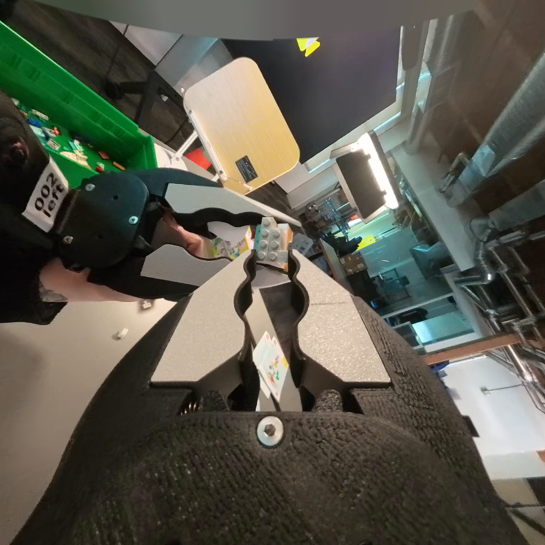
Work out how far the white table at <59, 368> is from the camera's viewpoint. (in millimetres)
308 millimetres.
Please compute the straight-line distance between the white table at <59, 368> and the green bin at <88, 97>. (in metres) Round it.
0.49 metres.
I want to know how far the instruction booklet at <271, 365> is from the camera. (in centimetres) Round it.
73 centimetres.
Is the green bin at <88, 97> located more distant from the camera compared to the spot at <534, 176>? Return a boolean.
False
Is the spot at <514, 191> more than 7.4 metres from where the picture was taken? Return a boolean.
False
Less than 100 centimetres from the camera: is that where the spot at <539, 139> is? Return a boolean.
False
